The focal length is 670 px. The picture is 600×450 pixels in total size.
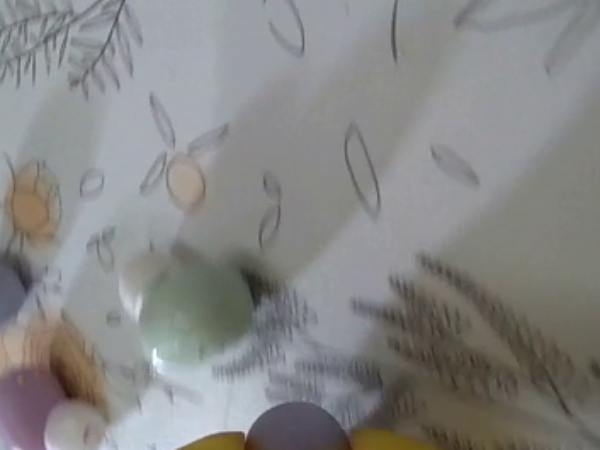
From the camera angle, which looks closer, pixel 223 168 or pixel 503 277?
pixel 503 277

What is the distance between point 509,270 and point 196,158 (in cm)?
5.4

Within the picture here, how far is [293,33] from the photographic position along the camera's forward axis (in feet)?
0.31

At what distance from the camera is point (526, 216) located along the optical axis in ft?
0.27

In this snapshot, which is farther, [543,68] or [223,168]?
[223,168]

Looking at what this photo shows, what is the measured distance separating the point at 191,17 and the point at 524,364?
7.2 cm

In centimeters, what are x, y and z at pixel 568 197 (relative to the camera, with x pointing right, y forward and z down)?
(3.2, 7.9, -0.3)

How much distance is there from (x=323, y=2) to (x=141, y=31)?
0.04m

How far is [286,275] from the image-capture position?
0.11 meters

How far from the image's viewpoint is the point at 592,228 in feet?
0.26

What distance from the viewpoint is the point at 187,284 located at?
103mm

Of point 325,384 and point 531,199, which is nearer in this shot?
point 531,199

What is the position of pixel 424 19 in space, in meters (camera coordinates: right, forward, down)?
(0.016, 0.084, -0.026)

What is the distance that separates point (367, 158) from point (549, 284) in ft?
0.10

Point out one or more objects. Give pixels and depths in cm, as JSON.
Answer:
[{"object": "loose earbuds", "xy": [192, 311], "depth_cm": 10.2}]

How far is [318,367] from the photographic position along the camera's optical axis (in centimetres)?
10.6

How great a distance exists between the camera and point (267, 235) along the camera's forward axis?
4.19 inches

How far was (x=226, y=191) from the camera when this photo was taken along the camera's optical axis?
0.11 meters
